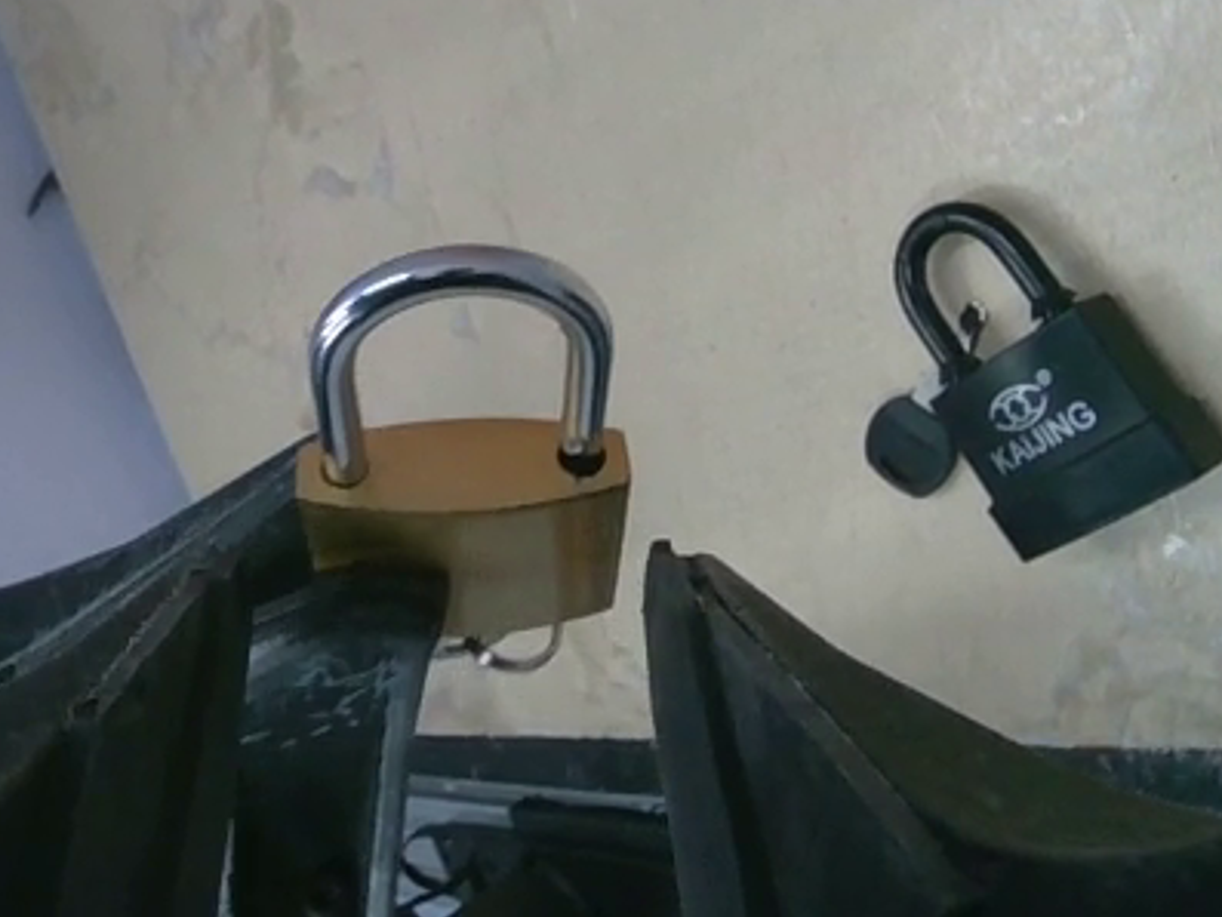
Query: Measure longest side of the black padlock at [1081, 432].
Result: around 8.4 centimeters
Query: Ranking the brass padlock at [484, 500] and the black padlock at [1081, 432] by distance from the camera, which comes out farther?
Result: the black padlock
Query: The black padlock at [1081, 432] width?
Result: around 5.1 centimeters
